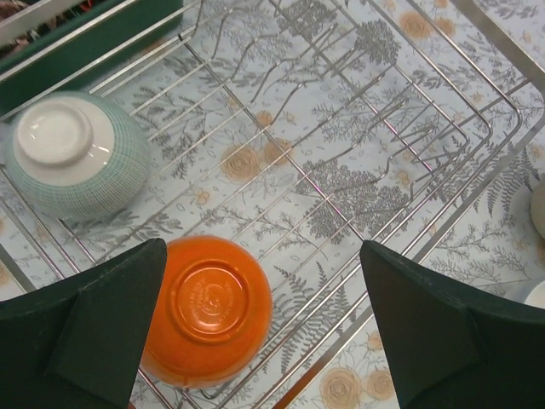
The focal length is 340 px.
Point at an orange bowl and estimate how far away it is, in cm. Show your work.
Pixel: (209, 311)
Opposite edges: (195, 388), (229, 241)
Size in pixels = √((229 − 195)² + (388 − 241)²) = 151 px
True size ≈ 10.5 cm
Distance from the camera = focal length × true size / size in pixels = 340 × 10.5 / 151 = 23.6 cm
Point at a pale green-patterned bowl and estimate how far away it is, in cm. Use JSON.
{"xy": [72, 153], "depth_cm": 23.5}
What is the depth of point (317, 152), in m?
0.356
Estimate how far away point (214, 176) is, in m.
0.334
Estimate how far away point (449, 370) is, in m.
0.079
